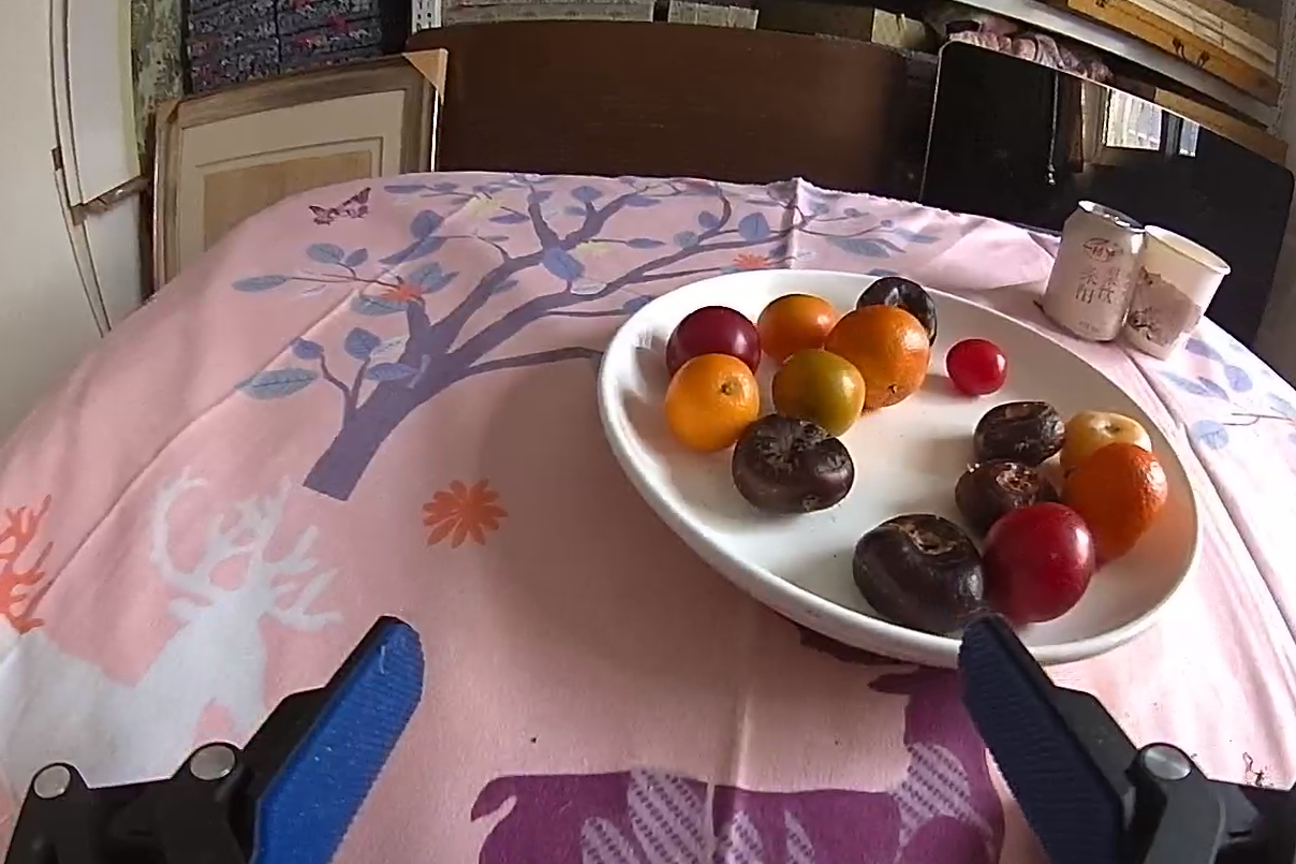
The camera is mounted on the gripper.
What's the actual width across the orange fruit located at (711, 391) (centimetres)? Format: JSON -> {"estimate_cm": 3.4}
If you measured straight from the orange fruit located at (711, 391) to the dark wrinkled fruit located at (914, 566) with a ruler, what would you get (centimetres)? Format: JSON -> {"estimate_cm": 9.5}
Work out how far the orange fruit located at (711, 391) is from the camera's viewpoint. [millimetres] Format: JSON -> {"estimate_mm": 236}
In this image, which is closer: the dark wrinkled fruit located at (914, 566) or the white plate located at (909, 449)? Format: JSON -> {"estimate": "dark wrinkled fruit"}
